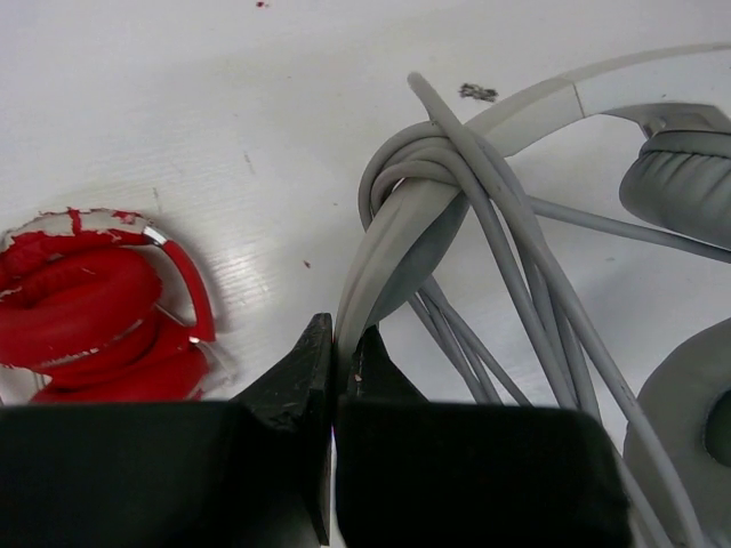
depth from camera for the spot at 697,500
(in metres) 0.140
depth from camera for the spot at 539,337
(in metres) 0.108
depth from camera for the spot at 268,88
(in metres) 0.304
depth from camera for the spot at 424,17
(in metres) 0.322
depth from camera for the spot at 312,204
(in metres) 0.311
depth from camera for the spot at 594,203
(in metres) 0.348
